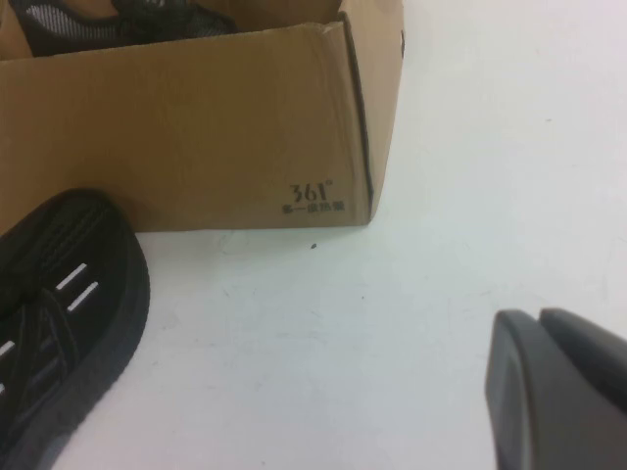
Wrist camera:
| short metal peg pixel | not visible |
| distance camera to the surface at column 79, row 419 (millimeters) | 273 |
